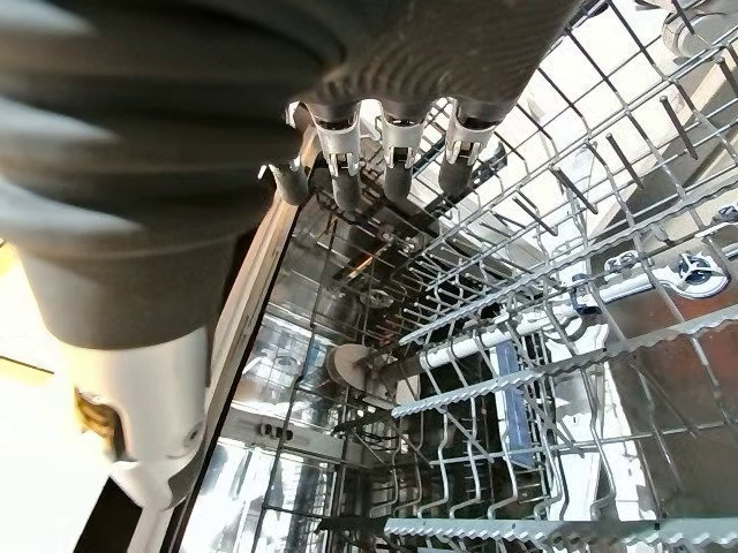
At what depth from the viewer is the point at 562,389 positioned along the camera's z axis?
306 mm

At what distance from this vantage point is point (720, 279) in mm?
239

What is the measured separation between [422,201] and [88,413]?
55.5cm

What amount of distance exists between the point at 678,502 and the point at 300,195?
27.4 centimetres

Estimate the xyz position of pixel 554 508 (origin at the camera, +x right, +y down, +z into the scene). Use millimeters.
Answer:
(150, 158, 269)

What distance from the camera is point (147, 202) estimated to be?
0.05m

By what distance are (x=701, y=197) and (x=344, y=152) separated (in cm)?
22.4

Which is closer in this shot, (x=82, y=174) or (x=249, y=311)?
(x=82, y=174)

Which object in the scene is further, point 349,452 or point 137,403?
point 349,452

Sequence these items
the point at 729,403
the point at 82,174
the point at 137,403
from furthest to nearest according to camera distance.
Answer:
the point at 729,403 > the point at 137,403 > the point at 82,174

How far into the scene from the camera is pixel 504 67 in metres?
0.08

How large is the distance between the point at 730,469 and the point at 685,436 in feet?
0.09

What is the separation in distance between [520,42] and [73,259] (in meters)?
0.09

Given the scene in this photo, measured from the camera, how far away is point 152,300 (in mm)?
58

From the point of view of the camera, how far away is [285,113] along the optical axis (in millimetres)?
61

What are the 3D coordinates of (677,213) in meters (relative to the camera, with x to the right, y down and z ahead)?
(0.205, -0.051, 0.228)

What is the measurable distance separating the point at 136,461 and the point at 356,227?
0.53 metres

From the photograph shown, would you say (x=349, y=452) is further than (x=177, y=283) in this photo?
Yes

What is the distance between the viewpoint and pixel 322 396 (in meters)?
0.41

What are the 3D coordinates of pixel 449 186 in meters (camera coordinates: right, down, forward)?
(0.046, -0.050, 0.169)

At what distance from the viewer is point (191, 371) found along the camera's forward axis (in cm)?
7.2

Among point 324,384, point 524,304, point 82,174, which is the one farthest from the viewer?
point 324,384

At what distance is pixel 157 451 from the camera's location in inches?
3.15
